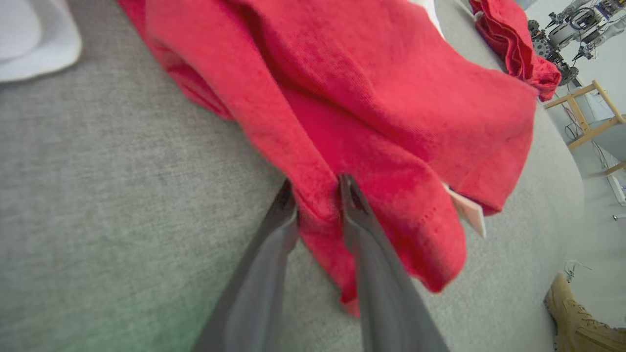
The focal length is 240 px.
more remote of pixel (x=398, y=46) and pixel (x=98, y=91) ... Pixel (x=398, y=46).
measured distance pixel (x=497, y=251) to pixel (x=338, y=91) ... 15.2 centimetres.
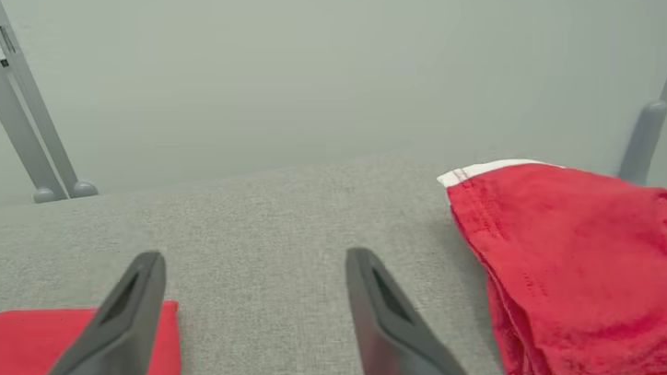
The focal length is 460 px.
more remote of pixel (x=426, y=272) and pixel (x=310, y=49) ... Pixel (x=310, y=49).
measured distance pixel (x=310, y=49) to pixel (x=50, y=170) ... 47.5 centimetres.
